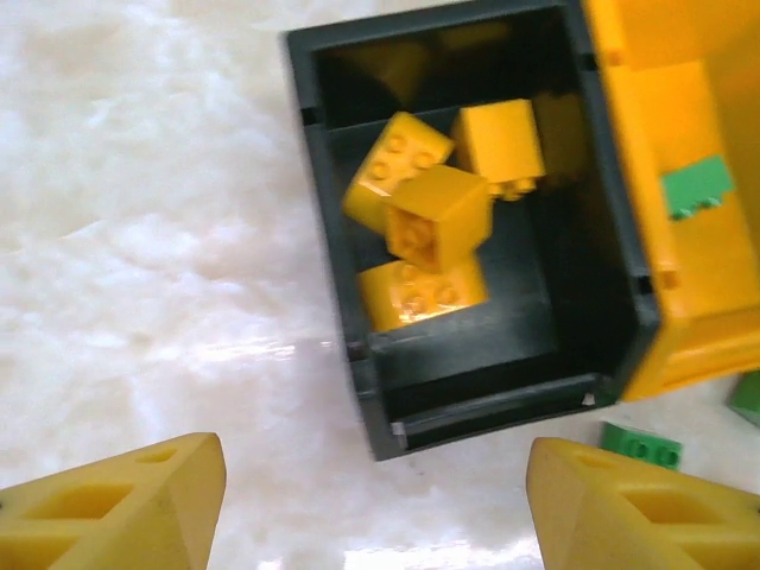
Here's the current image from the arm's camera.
Quick check: fingertips to the green brick at pixel [634, 444], along the approach axis, how far, in centimeters? Just the number.
Answer:
10.5
Determine if the end effector, advanced 34 centimetres along its pointing direction, would still be short of the black container at pixel [563, 331]. Answer yes or no.
Answer:
no
The black container at pixel [563, 331]: left or right of the hand?
Answer:
right
